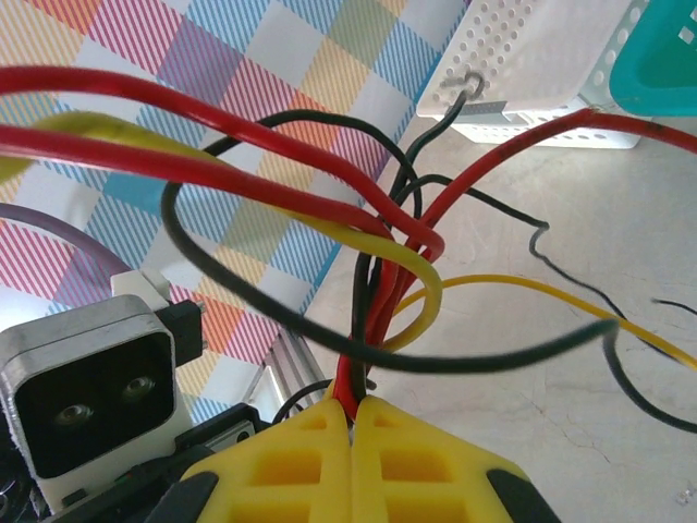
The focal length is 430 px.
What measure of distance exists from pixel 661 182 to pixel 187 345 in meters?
0.316

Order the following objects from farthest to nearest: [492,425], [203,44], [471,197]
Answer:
[203,44], [471,197], [492,425]

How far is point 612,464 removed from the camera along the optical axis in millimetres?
247

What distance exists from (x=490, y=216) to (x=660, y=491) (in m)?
0.256

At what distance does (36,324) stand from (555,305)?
12.48 inches

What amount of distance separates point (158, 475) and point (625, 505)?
0.803 feet

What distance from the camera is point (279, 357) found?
70.3cm

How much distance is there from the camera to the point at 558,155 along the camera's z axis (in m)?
0.375

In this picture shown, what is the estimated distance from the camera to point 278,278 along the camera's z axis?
2.344 ft

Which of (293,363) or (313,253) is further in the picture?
(313,253)

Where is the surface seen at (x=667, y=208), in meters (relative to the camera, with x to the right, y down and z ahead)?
(0.213, -0.036, 0.279)

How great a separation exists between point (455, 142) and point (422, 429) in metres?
0.493

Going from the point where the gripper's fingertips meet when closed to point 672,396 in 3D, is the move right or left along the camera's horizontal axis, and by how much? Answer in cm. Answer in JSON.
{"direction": "right", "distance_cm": 18.2}

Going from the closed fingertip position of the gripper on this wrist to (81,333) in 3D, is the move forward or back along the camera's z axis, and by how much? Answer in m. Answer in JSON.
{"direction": "forward", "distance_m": 0.029}

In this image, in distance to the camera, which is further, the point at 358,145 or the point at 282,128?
the point at 358,145

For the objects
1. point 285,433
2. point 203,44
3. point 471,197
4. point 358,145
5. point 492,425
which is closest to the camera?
point 285,433

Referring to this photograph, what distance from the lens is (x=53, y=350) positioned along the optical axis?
0.116 m

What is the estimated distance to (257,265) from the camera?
2.280 feet

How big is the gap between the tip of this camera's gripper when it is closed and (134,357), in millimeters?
73

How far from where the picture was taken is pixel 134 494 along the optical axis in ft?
0.463

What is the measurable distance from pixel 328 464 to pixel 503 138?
0.421m

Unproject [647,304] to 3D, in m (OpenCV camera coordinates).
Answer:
(0.191, 0.026, 0.266)

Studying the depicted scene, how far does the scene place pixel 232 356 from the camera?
729mm

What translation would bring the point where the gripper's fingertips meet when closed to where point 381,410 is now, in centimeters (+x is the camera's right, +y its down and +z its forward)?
(0.6, -0.6, -0.8)

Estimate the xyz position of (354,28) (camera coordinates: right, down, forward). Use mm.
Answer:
(17, -351, 638)

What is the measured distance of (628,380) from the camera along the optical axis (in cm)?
25.8

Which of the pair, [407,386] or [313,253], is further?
[313,253]
